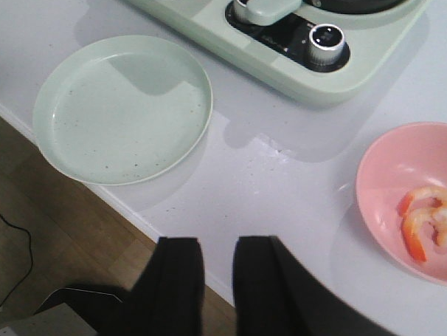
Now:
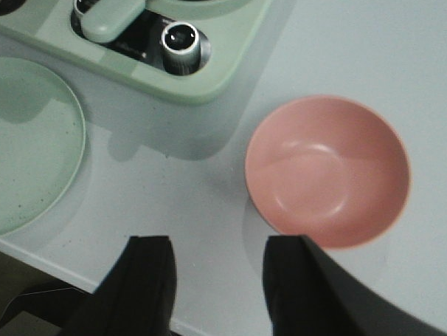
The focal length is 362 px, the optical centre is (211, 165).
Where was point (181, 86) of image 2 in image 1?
[315, 81]
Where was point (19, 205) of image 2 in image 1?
[136, 164]
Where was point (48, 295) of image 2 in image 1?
[89, 295]
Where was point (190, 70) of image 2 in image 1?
[327, 69]
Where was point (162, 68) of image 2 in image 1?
[301, 63]
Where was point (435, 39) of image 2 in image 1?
out of view
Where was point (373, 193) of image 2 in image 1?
out of view
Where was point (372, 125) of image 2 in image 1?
out of view
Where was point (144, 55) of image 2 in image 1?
[286, 49]
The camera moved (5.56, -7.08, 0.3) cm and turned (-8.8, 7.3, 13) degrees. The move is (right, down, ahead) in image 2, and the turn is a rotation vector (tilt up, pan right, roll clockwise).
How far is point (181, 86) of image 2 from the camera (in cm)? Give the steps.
Same point in image 1: (315, 81)
Lens distortion: small
Without the rotation = (315, 81) rotated by (8.8, -7.3, -13) degrees = (243, 6)
Parallax in y = 6 − 86 = -80 px
Pixels from centre = 6 − 165 = -159 px
Depth = (focal length × move down − pixels from centre × move ahead) ÷ parallax = (362 × (-7.08) − (-159) × 0.3) ÷ (-80) = (-2562.96 − (-47.7)) ÷ (-80) = -2515.26 ÷ (-80) = 31.4 cm
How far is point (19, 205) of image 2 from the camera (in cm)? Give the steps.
Same point in image 1: (136, 164)
Lens distortion: small
Without the rotation = (136, 164) rotated by (8.8, -7.3, -13) degrees = (81, 130)
Parallax in y = 130 − 205 = -75 px
Pixels from centre = 130 − 165 = -35 px
Depth = (focal length × move down − pixels from centre × move ahead) ÷ parallax = (362 × (-7.08) − (-35) × 0.3) ÷ (-75) = (-2562.96 − (-10.5)) ÷ (-75) = -2552.46 ÷ (-75) = 34.0 cm
